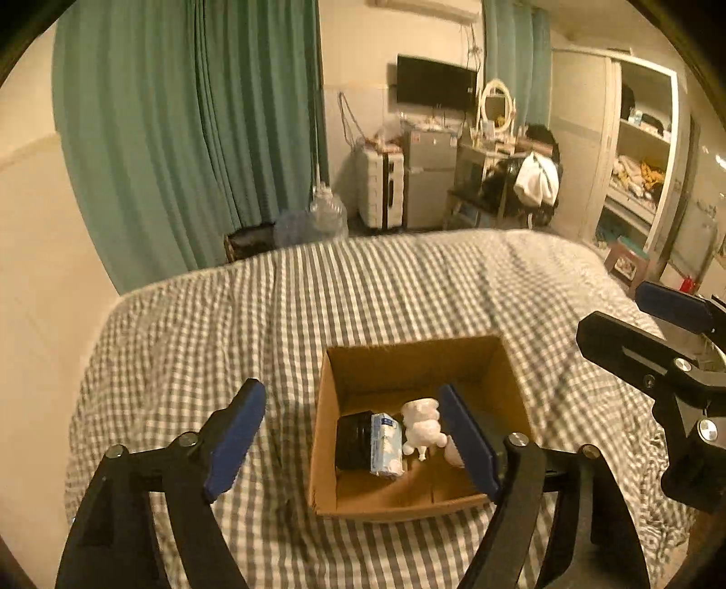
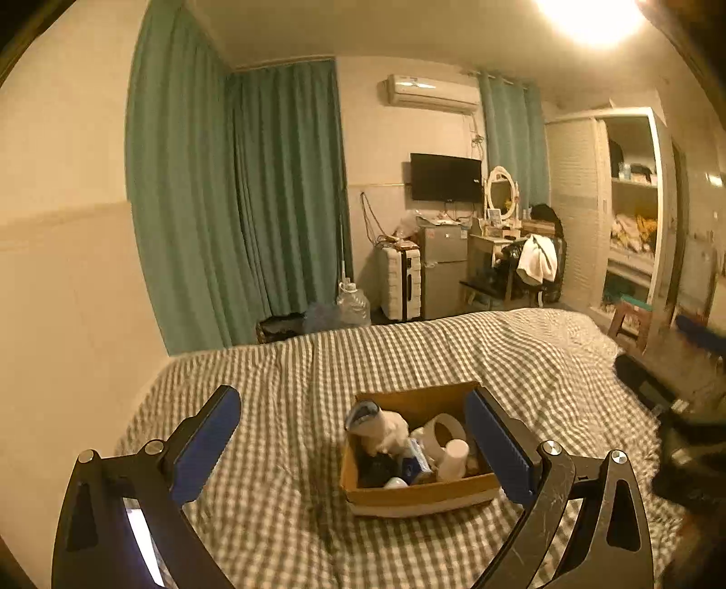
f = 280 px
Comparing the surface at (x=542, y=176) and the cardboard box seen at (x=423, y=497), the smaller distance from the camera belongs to the cardboard box seen at (x=423, y=497).
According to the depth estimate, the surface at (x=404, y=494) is 10 inches from the camera.
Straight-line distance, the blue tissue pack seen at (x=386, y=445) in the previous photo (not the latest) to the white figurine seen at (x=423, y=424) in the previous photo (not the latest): 2 inches.
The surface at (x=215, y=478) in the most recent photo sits 12 inches from the camera.
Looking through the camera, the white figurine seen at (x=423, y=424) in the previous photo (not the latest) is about 12 inches away.
